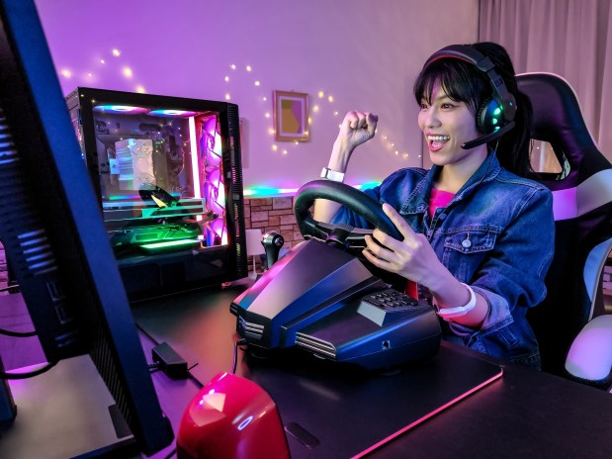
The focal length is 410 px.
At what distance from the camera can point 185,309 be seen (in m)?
0.94

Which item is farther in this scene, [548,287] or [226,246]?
[226,246]

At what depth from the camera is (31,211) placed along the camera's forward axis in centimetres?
31

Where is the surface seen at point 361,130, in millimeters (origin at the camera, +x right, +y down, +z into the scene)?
(158, -283, 1153)

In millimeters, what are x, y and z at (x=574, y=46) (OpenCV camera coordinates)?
(1955, -1326, 2943)

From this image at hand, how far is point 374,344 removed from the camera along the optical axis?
54cm

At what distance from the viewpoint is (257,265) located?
7.70 ft

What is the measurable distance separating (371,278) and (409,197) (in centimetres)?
59

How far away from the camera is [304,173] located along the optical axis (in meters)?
2.65

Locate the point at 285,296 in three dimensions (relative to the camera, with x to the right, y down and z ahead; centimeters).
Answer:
(-3, 10, 59)

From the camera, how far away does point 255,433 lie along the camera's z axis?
0.88ft

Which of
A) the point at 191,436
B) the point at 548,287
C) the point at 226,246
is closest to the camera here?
the point at 191,436

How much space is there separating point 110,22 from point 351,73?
59.4 inches

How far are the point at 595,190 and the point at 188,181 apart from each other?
1.30 metres

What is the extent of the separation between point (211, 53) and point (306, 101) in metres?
0.66

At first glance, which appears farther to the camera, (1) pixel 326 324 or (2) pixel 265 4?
(2) pixel 265 4

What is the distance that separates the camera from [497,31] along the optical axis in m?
3.40

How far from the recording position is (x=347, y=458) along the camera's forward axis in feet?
1.31

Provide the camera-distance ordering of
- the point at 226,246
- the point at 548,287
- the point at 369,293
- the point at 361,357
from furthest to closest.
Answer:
the point at 226,246 > the point at 548,287 > the point at 369,293 > the point at 361,357

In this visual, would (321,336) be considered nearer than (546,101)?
Yes

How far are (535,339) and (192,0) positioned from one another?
86.1 inches

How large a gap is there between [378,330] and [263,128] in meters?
2.08

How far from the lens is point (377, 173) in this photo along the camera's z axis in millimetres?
3009
